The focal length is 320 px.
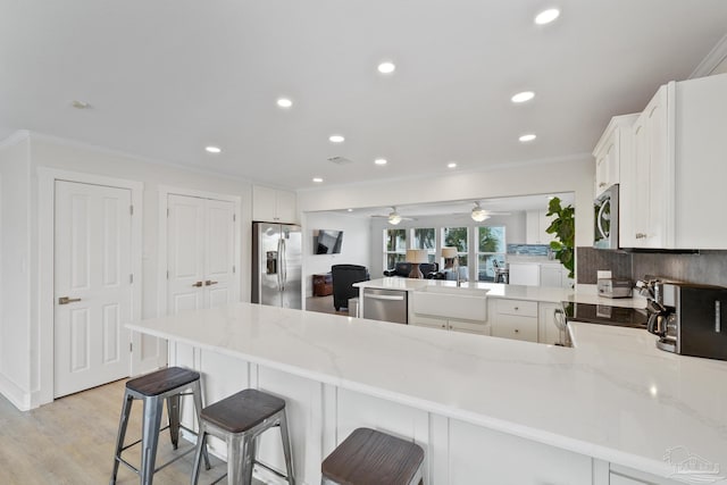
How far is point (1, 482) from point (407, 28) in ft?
11.0

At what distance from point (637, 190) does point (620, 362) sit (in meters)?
0.96

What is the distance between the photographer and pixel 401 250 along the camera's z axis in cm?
1031

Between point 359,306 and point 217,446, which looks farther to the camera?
point 359,306

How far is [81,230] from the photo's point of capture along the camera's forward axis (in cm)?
297

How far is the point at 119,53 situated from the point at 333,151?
1891 millimetres

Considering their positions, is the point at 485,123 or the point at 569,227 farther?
the point at 569,227

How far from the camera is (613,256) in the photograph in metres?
3.22

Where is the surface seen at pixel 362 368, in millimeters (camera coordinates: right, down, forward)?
(-2, 512, 1295)

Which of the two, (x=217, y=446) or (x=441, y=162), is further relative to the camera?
(x=441, y=162)

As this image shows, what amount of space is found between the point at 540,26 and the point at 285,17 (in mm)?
1092

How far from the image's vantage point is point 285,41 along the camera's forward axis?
58.6 inches

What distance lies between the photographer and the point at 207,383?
2.05 m

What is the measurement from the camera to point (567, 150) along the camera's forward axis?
3170 millimetres

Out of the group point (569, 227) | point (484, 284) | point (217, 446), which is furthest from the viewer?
point (484, 284)

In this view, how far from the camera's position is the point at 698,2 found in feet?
4.07

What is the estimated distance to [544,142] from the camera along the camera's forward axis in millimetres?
2936

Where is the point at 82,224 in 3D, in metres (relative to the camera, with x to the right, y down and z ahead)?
(-2.62, -0.17, 2.97)

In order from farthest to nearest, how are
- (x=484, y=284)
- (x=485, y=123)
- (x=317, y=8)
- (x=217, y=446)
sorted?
(x=484, y=284), (x=485, y=123), (x=217, y=446), (x=317, y=8)

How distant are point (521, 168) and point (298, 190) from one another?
3.37 meters

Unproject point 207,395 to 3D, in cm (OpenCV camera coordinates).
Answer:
(-100, 99, 205)

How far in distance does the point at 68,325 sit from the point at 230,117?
95.9 inches

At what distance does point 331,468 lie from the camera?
1107 millimetres
